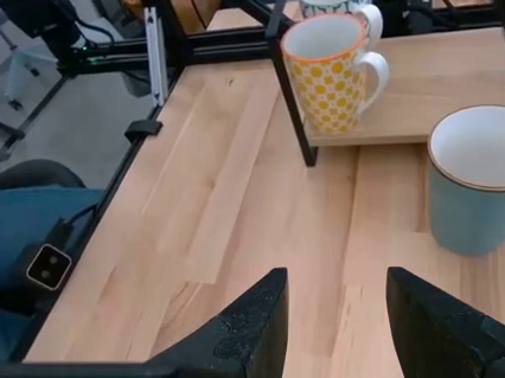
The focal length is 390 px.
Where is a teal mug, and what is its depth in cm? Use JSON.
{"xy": [493, 148], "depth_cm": 30.8}
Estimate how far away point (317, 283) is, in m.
0.399
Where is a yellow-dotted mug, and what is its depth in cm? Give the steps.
Pixel: (338, 83)
Edges: (290, 80), (386, 65)
Size in pixels = sqrt((386 - 290)^2 + (80 - 65)^2) = 97 px
True size: about 9.6 cm
Distance = focal length * true size / size in pixels = 390 * 9.6 / 97 = 38.6 cm
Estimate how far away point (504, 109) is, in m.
0.322
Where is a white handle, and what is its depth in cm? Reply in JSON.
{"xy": [370, 58], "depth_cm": 36.7}
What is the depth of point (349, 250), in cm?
41.3
